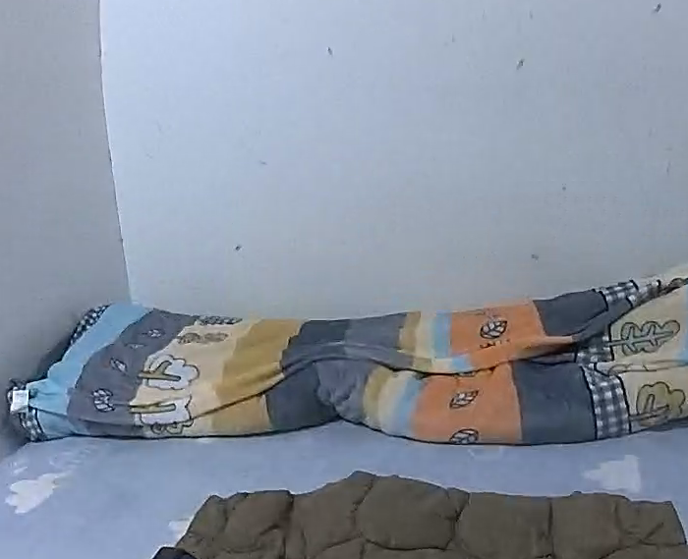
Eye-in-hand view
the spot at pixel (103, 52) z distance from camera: 1.508 meters.
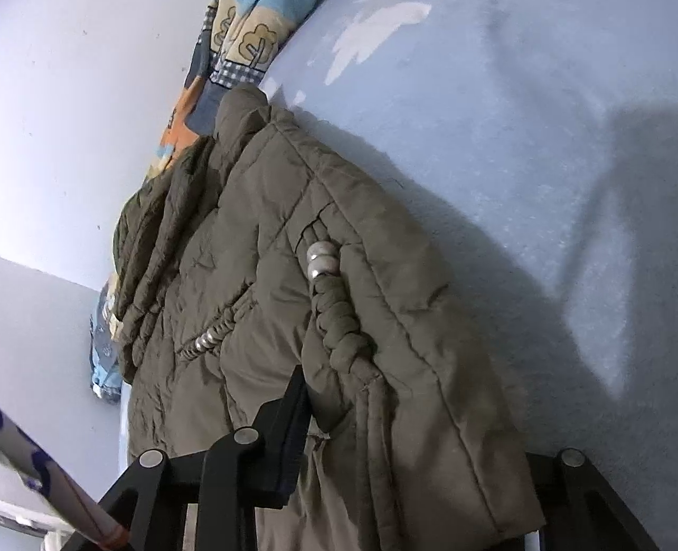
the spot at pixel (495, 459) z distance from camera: 0.057 meters.
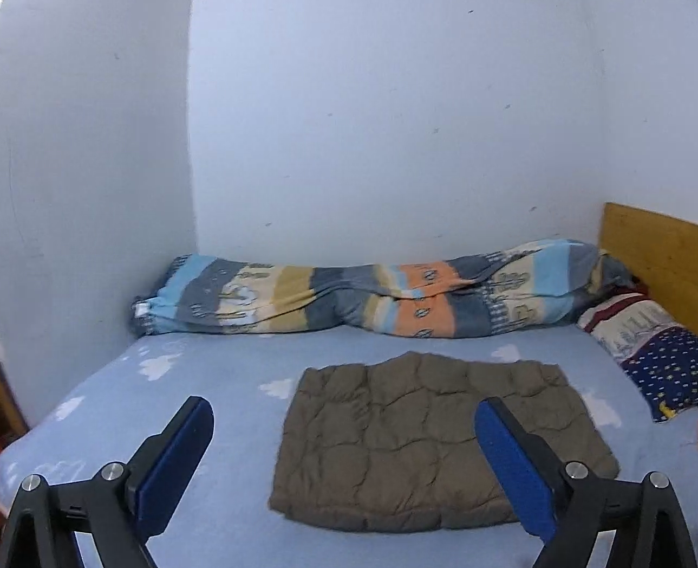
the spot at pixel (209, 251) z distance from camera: 1.460 meters.
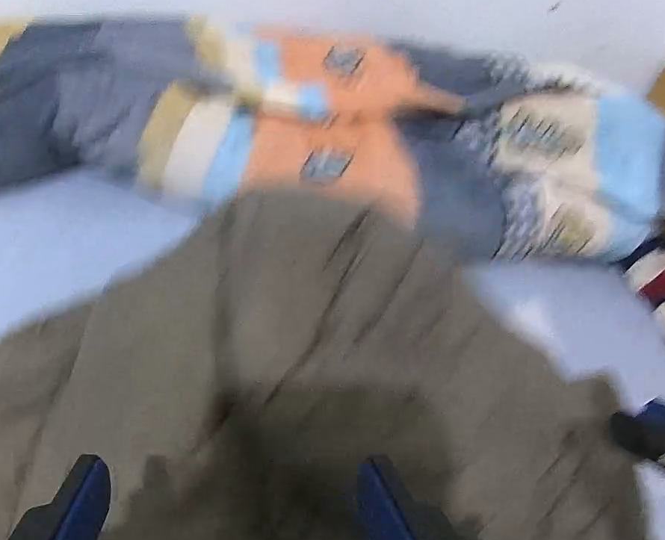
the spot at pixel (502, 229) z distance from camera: 0.476 meters.
